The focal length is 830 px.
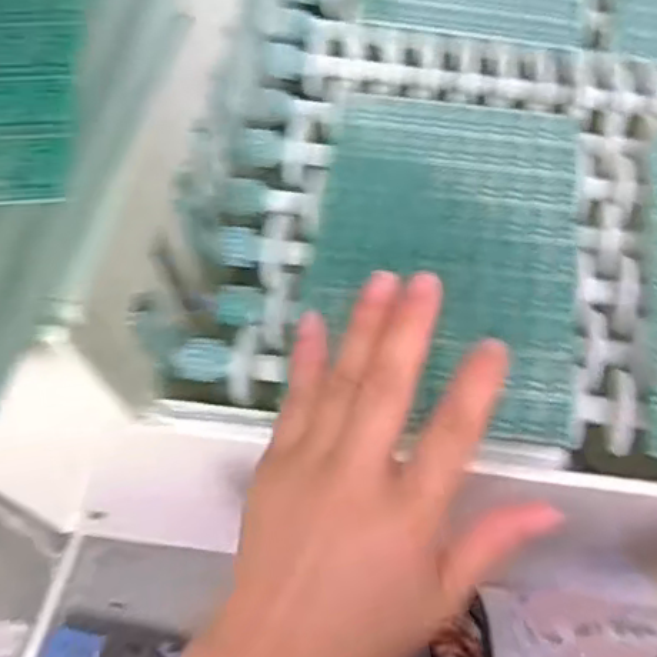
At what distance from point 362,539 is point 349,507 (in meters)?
0.011

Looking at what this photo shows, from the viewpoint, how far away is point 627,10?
516 millimetres

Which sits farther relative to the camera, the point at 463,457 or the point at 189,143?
the point at 189,143

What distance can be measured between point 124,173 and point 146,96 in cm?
3.7

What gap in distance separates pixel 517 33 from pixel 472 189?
5.41 inches

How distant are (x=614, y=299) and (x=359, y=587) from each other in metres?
0.224

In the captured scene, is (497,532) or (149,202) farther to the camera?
(149,202)

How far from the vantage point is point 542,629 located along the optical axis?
1224 mm

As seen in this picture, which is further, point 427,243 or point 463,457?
point 427,243

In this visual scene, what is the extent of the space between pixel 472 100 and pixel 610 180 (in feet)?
0.333

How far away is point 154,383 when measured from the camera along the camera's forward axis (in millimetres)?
429

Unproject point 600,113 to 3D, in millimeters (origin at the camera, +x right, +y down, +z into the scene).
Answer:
(169, -134, 492)

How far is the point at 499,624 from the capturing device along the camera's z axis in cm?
122.3

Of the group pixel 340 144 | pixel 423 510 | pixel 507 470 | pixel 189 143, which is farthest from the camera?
pixel 340 144

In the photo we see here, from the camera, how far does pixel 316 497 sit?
295 millimetres

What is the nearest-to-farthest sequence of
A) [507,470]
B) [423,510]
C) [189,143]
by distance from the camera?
[423,510]
[507,470]
[189,143]

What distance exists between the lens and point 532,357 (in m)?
0.408

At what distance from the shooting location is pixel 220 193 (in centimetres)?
48.0

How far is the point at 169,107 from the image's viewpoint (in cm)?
40.3

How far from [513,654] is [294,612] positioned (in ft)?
3.374

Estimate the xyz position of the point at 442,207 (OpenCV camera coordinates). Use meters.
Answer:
(0.063, -0.067, 0.450)

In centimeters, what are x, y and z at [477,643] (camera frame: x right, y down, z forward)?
(12.6, 25.9, 69.3)

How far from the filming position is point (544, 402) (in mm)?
393
